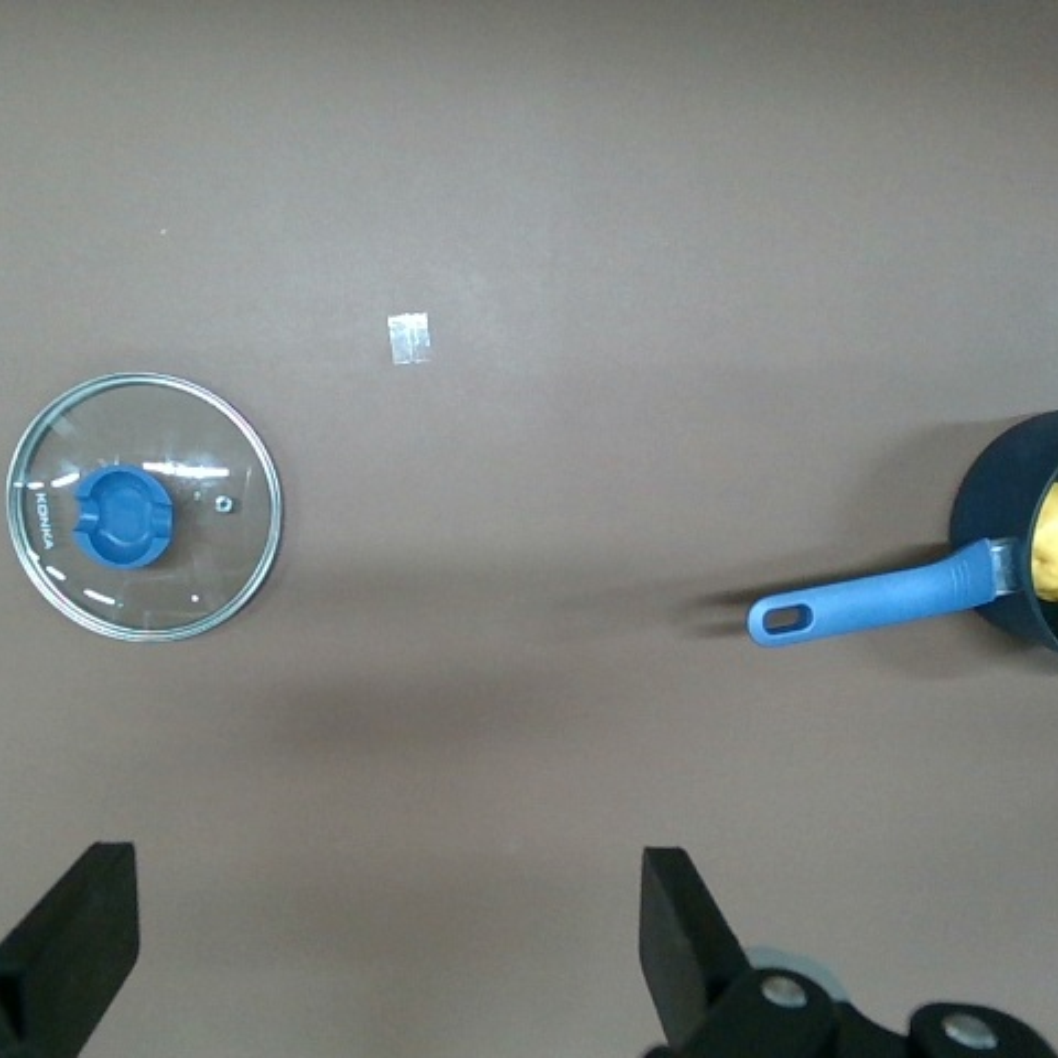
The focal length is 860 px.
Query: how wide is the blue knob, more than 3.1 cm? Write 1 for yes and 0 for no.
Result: 1
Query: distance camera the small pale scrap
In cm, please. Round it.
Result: ~54 cm.
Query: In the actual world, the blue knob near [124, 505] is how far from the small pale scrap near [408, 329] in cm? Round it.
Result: ~20 cm.
